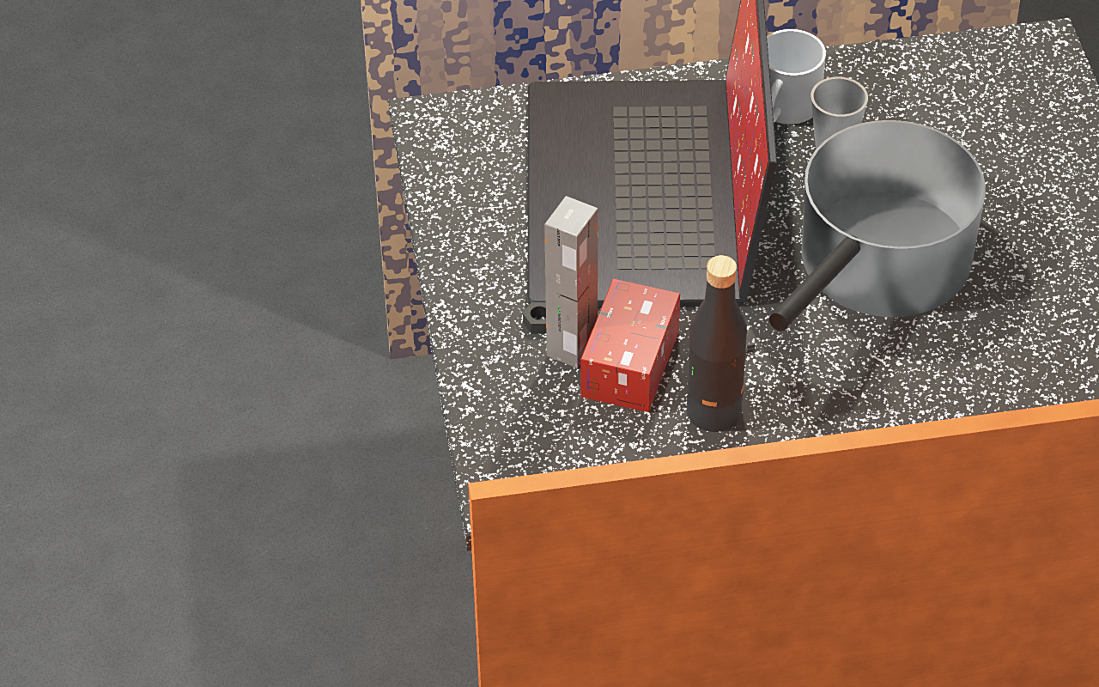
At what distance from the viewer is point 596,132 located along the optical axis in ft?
10.80

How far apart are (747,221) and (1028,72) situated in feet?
1.63

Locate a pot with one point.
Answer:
(891,209)

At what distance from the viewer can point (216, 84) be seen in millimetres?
4398

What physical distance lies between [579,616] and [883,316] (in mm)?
574

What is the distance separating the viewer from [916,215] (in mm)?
3210

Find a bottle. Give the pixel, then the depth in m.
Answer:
(717, 352), 2.907 m

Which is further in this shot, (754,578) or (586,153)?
(586,153)

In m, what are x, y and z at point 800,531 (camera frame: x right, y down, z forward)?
(0.245, 0.184, 2.719)

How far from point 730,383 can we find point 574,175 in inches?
16.31

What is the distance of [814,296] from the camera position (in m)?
2.96

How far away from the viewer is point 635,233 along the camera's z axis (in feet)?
10.45

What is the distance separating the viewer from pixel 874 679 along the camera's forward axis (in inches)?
115.64

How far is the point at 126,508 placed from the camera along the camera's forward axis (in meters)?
3.84

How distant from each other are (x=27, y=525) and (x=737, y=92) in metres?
1.24

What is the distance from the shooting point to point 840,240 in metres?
3.05

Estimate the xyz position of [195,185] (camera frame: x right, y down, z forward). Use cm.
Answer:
(-54.1, -24.1, 425.0)

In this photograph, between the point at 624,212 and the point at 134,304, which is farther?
the point at 134,304

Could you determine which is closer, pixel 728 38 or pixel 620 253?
pixel 620 253
